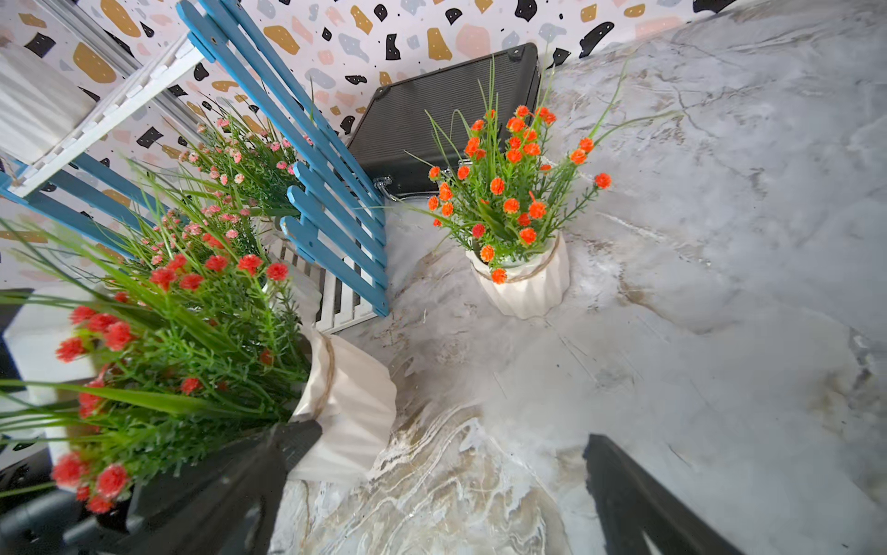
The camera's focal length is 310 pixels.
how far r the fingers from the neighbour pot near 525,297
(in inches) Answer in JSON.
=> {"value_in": 8.0}
